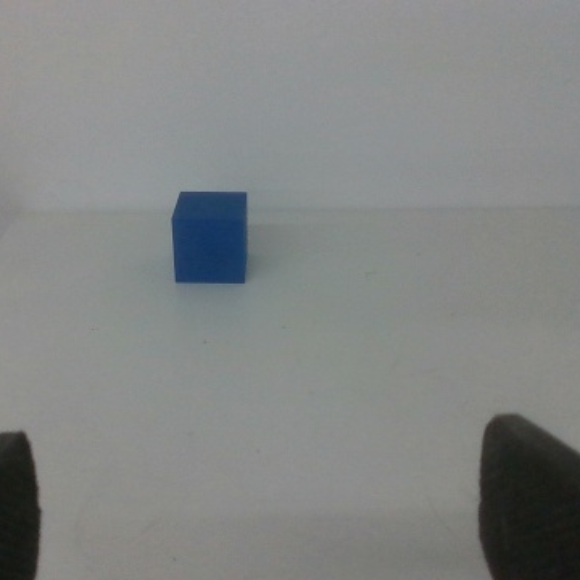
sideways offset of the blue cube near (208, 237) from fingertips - left by 0.026m
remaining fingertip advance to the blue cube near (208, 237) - 0.393m
